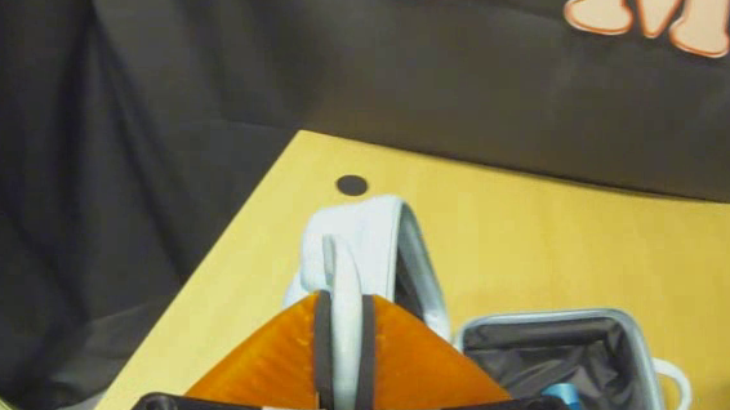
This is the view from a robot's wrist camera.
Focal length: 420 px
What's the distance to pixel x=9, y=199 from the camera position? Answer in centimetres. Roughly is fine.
Approx. 53 centimetres

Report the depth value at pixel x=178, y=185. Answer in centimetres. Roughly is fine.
Approx. 85 centimetres

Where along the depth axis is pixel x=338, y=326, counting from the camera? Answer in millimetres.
Approx. 126 millimetres

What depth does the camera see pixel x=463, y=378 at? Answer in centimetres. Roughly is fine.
Approx. 10 centimetres

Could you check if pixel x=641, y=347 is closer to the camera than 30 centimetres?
No

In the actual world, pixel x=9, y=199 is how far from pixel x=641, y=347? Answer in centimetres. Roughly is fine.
Approx. 95 centimetres

